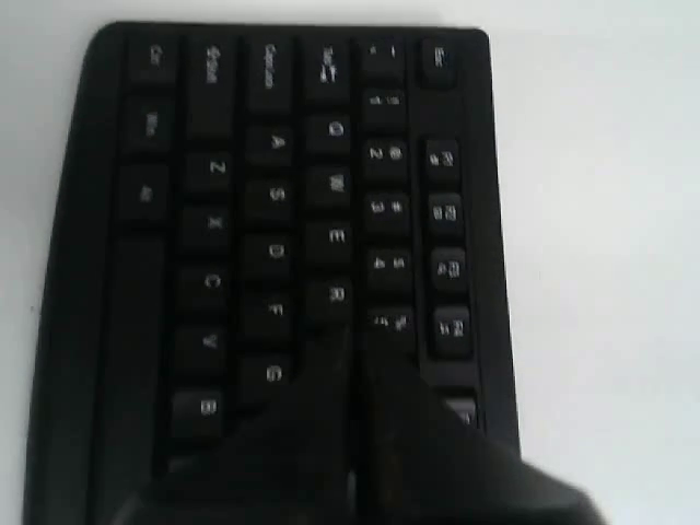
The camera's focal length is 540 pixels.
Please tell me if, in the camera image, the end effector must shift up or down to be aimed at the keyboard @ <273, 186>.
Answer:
Up
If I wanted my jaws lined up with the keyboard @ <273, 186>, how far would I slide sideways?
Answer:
2.5 cm left
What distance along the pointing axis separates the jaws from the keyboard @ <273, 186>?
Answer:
Approx. 6.6 cm
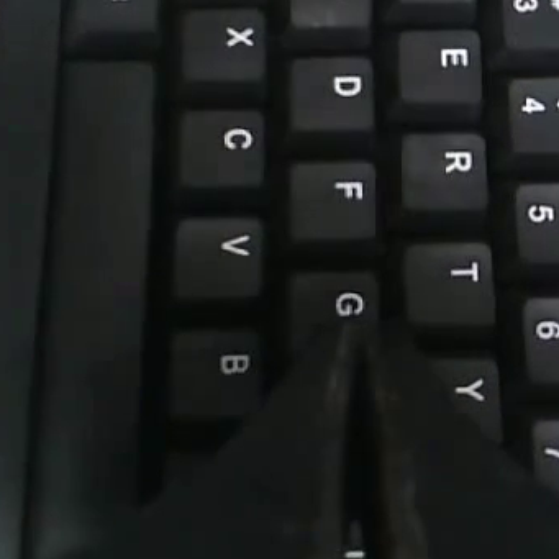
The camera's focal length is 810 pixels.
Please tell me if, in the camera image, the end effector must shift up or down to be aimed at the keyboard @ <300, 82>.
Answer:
Up
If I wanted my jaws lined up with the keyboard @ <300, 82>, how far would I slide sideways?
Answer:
0.9 cm left
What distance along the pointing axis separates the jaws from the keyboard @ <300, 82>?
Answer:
Approx. 3.8 cm
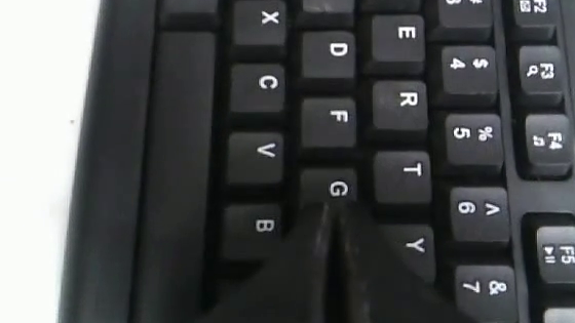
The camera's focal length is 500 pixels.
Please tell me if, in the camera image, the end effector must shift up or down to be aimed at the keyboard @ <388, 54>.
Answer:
Up
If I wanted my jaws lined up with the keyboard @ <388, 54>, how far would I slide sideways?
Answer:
1.5 cm right
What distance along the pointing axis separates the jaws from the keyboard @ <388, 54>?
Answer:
Approx. 3.4 cm
